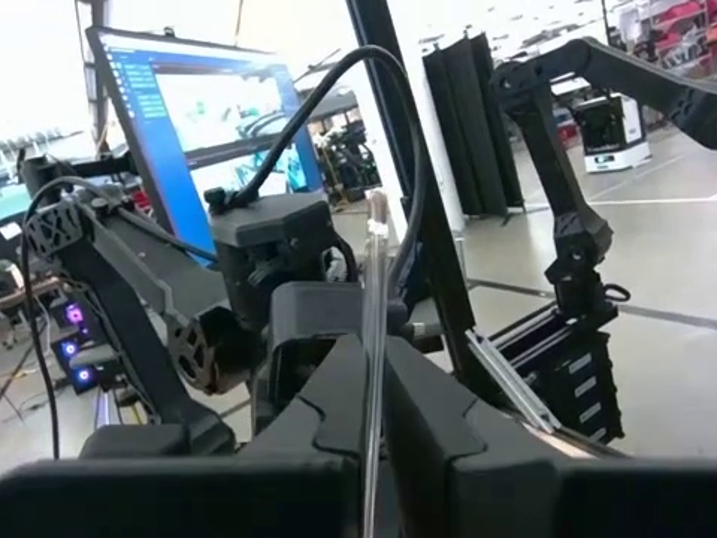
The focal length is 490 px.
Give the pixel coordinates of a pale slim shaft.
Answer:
(375, 284)

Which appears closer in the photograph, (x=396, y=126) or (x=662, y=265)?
(x=396, y=126)

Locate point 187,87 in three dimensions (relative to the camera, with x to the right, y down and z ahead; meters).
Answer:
(-0.313, -0.331, 0.865)

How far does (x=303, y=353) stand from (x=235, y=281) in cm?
6.8

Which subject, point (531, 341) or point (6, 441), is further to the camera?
point (6, 441)

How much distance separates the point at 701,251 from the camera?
9.208 ft

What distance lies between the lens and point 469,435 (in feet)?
0.211

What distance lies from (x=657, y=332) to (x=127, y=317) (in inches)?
91.75

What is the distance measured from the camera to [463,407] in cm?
7.2

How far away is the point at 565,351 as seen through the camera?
2.321 ft

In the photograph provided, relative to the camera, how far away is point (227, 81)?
39.04 inches

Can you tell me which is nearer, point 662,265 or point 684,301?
point 684,301

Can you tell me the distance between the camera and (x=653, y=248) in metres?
3.040

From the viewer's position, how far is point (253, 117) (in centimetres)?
106.5

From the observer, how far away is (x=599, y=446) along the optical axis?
52.4cm

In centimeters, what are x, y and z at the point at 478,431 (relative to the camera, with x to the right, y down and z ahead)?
(1.6, 2.2, 6.6)

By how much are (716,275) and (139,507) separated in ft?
10.056

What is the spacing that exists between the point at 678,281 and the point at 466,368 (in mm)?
2455
